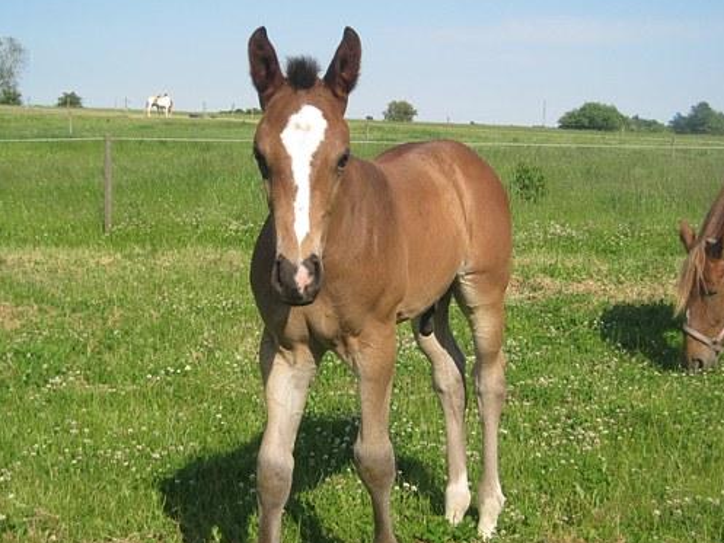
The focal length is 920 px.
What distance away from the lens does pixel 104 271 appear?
41.0ft

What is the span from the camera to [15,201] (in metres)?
18.4

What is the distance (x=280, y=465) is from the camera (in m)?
4.04

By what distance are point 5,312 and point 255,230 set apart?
613 cm

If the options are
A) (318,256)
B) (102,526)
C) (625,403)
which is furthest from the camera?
(625,403)

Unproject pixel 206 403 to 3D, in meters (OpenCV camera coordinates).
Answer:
(-1.19, 1.02, 7.11)

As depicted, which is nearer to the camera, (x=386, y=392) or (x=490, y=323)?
(x=386, y=392)

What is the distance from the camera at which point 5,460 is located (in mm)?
6016

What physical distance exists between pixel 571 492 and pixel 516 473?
43cm

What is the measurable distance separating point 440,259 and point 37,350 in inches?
198

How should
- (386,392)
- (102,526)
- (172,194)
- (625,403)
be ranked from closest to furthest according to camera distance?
(386,392) < (102,526) < (625,403) < (172,194)

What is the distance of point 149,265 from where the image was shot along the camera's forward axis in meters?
13.0

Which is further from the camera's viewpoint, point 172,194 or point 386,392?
point 172,194

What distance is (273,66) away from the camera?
12.6ft

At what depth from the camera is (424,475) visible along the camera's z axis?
5.94 metres

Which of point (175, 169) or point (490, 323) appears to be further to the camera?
point (175, 169)

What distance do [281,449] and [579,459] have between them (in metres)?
2.63

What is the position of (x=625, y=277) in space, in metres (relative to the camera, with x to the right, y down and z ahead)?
(3.51, 0.08, 12.13)

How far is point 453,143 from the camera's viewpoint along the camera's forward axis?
18.8 feet

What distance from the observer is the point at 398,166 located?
507cm

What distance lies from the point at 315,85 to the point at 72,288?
8.17 meters

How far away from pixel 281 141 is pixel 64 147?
31371 millimetres

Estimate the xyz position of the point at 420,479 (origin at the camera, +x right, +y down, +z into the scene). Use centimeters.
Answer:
(37, 133, 588)
